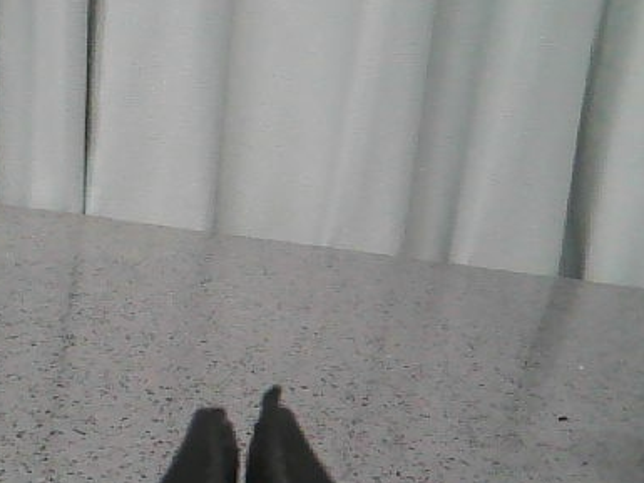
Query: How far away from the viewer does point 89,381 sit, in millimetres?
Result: about 379 millimetres
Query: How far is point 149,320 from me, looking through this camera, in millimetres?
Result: about 462 millimetres
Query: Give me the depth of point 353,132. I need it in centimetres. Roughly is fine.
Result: about 65 centimetres
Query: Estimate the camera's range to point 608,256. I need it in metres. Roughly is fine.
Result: about 0.71 metres
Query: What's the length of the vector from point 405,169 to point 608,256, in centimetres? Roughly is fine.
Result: about 19 centimetres
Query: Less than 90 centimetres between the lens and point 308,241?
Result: yes
